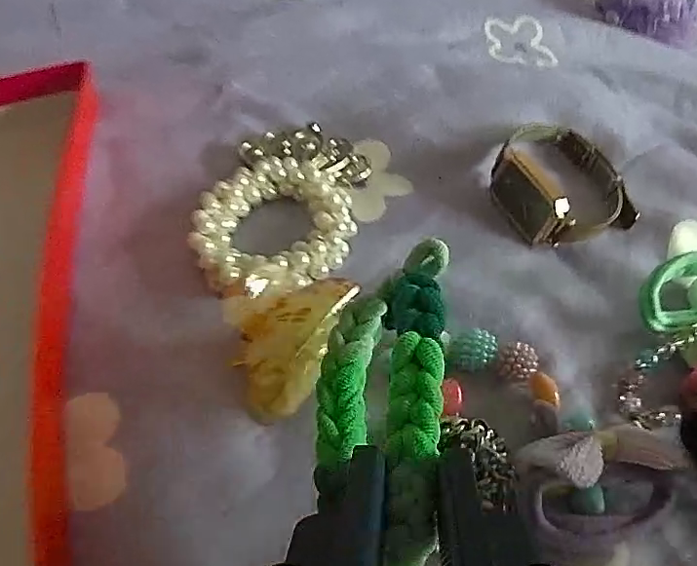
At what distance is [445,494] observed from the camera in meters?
0.10

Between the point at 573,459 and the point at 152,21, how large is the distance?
10.97 inches

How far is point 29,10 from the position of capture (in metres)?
0.28

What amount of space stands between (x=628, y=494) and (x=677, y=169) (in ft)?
0.56

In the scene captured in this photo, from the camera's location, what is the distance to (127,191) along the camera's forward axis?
0.737ft

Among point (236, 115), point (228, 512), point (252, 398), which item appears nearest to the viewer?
point (228, 512)

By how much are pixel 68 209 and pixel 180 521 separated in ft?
0.37

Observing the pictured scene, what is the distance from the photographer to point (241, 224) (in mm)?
213

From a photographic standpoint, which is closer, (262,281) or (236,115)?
(262,281)

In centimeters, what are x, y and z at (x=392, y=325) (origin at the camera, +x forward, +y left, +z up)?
(14.5, -1.1, -1.0)

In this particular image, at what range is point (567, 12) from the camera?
34.6 cm

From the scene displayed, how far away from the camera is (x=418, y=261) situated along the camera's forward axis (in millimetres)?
166

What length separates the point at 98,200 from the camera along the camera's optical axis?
22.1 centimetres

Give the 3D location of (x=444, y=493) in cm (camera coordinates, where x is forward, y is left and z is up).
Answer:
(10.0, -1.6, -3.7)

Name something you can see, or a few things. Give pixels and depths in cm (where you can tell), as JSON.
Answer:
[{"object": "green braided cord bracelet", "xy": [407, 395]}, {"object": "empty red-rimmed cardboard tray", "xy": [66, 258], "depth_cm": 18.8}]

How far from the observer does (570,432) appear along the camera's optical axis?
169mm

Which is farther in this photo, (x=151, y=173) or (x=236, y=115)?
(x=236, y=115)

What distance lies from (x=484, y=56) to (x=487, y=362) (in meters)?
0.18
